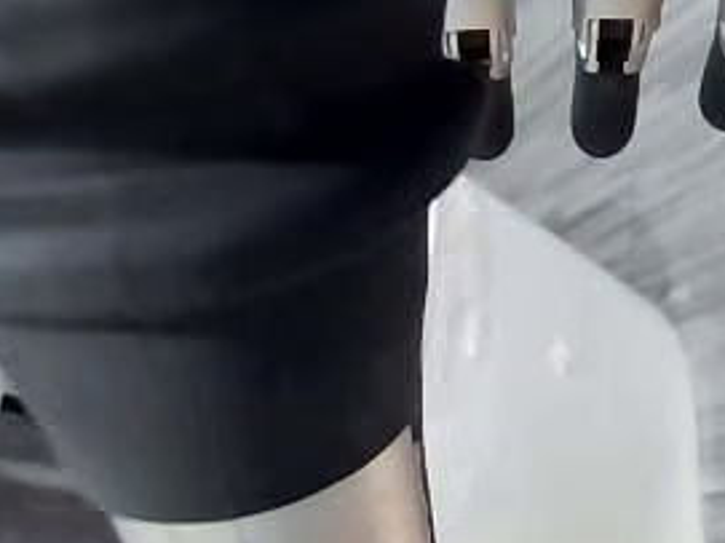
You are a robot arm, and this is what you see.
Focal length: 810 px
<question>I want to know how far the spot at pixel 81,44 is from the camera. Give it in mm. Leave out the unit.</question>
<answer>48</answer>
<question>I want to know how far the spot at pixel 410,234 is from the camera. Give it in mm. Leave out the unit.</question>
<answer>61</answer>
<question>I want to know how far the spot at pixel 193,314 is from the camera. Give it in mm. Leave out the unit.</question>
<answer>56</answer>
<question>I want to know how far the spot at pixel 354,209 is from the camera. Give it in mm. Leave out the unit.</question>
<answer>56</answer>
<question>I want to know how far the spot at pixel 317,255 is from the camera. Give it in mm. Leave out the unit.</question>
<answer>56</answer>
<question>I want to know how far the spot at pixel 20,341 is from the camera. Give it in mm. Leave out the unit.</question>
<answer>60</answer>
